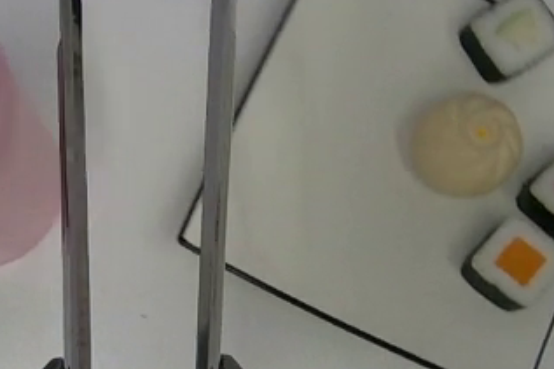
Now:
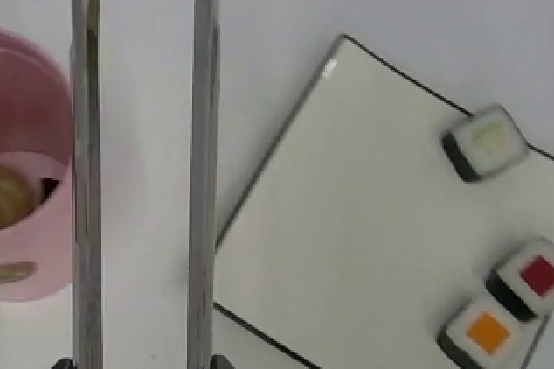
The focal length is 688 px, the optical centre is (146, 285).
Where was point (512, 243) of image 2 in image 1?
[548, 153]
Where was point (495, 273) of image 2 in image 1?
[527, 189]
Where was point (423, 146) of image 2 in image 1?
[438, 45]
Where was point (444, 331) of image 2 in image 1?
[469, 262]
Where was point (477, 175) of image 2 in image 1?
[503, 75]
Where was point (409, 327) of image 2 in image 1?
[429, 260]
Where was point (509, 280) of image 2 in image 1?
[544, 197]
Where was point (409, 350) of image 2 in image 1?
[430, 287]
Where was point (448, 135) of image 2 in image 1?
[467, 29]
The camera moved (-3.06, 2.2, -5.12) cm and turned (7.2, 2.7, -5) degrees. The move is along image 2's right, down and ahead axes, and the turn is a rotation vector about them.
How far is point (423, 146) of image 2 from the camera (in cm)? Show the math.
In image 1: (438, 45)
Lens distortion: small
Corrected for the turn = (438, 45) rotated by (-7.2, -2.7, 5) degrees = (407, 165)
Parallax in y = 165 - 146 = 19 px
Pixels from centre = 165 - 285 = -120 px
Depth = (focal length × move down - pixels from centre × move ahead) / parallax = (688 × 2.2 - (-120) × (-5.12)) / 19 = (1513.6 - 614.4) / 19 = 899.2 / 19 = 47.3 cm
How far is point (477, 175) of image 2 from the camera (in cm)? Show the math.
In image 1: (503, 75)
Lens distortion: small
Corrected for the turn = (503, 75) rotated by (-7.2, -2.7, 5) degrees = (466, 199)
Parallax in y = 199 - 175 = 24 px
Pixels from centre = 199 - 285 = -86 px
Depth = (focal length × move down - pixels from centre × move ahead) / parallax = (688 × 2.2 - (-86) × (-5.12)) / 24 = (1513.6 - 440.32) / 24 = 1073.28 / 24 = 44.7 cm
